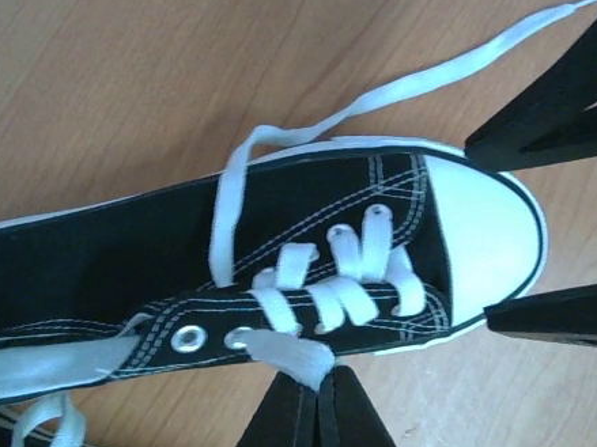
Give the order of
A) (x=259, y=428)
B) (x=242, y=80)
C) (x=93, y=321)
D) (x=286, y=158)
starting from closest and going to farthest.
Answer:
(x=259, y=428) → (x=93, y=321) → (x=286, y=158) → (x=242, y=80)

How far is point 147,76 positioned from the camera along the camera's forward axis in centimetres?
22.9

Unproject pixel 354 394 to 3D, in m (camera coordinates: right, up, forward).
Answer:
(0.008, -0.025, 0.079)

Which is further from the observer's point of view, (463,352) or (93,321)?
(463,352)

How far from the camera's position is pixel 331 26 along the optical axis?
24.3 cm

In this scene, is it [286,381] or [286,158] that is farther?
[286,158]

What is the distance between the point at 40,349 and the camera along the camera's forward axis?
16.9cm

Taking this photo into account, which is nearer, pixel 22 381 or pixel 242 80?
pixel 22 381

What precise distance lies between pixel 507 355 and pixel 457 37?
157 millimetres

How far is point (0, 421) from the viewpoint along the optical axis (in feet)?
0.647

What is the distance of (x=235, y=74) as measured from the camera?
9.26 inches

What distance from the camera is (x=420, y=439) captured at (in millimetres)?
248

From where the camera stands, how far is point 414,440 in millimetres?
247

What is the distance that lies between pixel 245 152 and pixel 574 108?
0.401ft

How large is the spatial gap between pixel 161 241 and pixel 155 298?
21mm

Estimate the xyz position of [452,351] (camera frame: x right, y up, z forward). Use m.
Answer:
(0.073, -0.060, 0.251)

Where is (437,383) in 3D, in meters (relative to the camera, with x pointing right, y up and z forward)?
(0.065, -0.075, 0.249)

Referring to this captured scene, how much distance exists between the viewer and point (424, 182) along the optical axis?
0.210 metres

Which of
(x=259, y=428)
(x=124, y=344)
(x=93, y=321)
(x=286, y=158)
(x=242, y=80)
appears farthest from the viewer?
(x=242, y=80)

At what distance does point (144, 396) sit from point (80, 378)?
0.068 meters

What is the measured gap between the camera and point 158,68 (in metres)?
0.229

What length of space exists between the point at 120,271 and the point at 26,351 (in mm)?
39

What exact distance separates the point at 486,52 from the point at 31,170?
21.5cm
